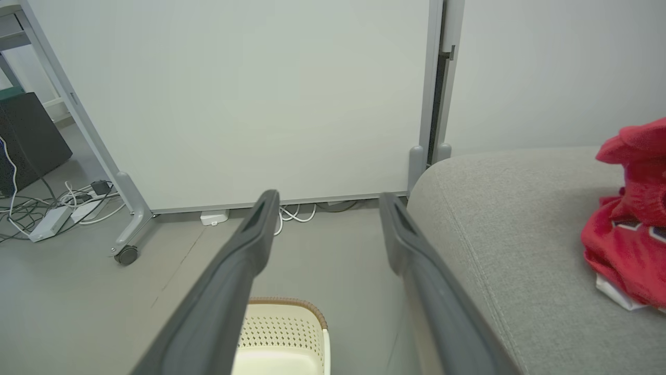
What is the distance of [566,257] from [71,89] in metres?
1.118

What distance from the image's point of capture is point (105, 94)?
0.683 m

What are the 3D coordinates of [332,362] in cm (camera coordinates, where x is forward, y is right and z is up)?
(52.0, 0.3, -36.7)

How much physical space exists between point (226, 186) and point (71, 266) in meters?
0.604

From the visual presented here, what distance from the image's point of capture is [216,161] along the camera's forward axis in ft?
2.618

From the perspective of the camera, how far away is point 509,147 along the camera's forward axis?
2.442 ft

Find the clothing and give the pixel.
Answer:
(629, 229)

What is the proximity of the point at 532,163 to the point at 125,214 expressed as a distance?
1.368 meters

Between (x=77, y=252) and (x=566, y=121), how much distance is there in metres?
1.652

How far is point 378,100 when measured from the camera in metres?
0.684

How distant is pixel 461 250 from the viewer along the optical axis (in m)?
0.312

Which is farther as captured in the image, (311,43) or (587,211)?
(311,43)

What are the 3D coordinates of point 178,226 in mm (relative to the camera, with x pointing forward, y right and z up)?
(939, -570, -153)

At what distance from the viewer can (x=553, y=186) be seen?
338 millimetres

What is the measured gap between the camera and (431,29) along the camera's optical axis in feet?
1.926

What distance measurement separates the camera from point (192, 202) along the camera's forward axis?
0.893 metres

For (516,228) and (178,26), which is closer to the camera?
(516,228)

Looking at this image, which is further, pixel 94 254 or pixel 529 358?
pixel 94 254
